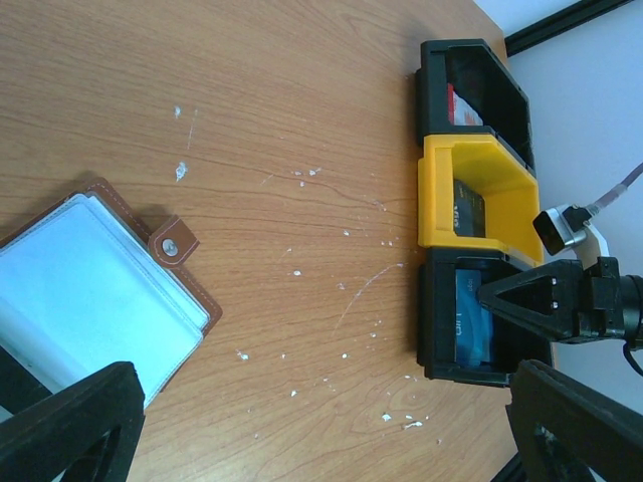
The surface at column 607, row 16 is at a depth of 69.7 centimetres.
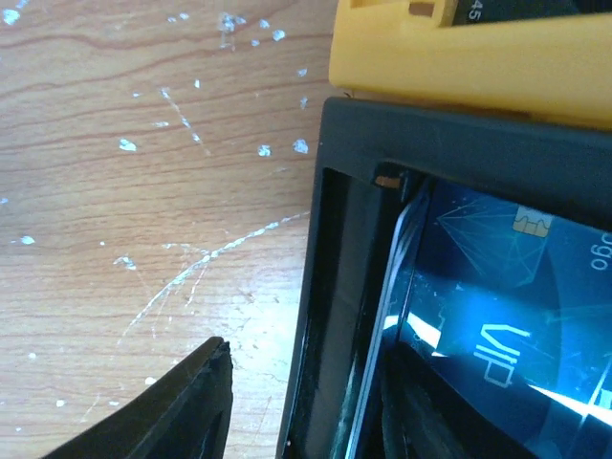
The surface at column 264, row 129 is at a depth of 12.2 centimetres.
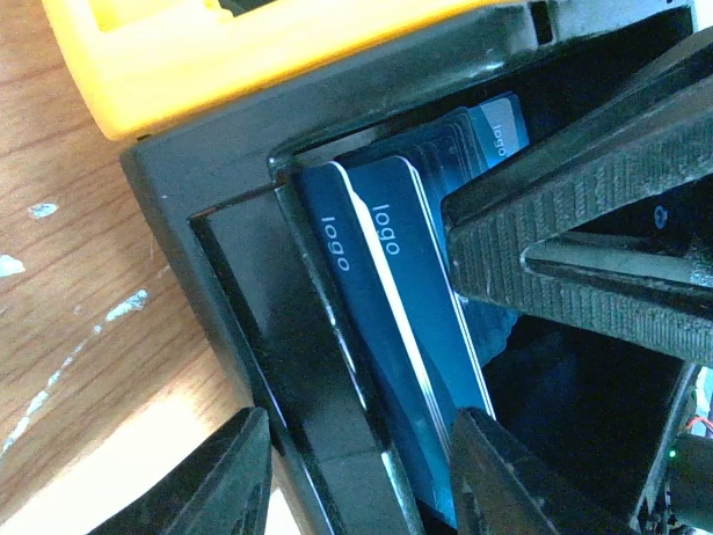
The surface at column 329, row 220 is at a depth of 8.3 centimetres.
